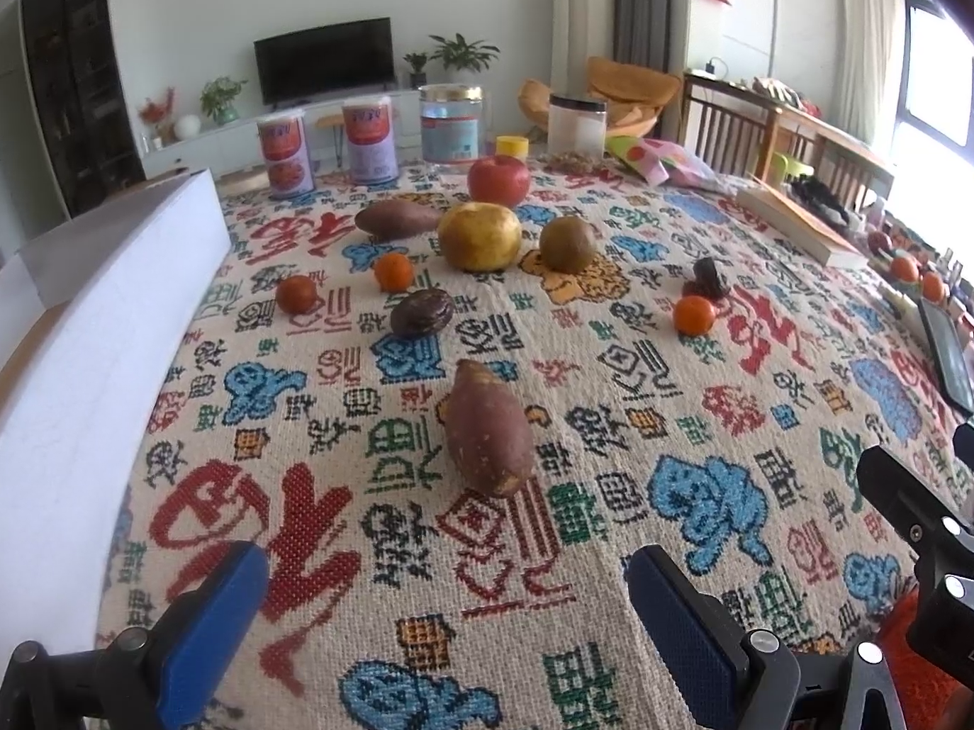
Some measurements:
Starting at the camera, which would the arm touch after the shorter straight move, the red apple or the sweet potato? -> The sweet potato.
If the lens is focused on the dark passion fruit at pixel (x=422, y=312), should I tell the photographer to turn the focus farther or nearer to sharpen the red apple? -> Farther.
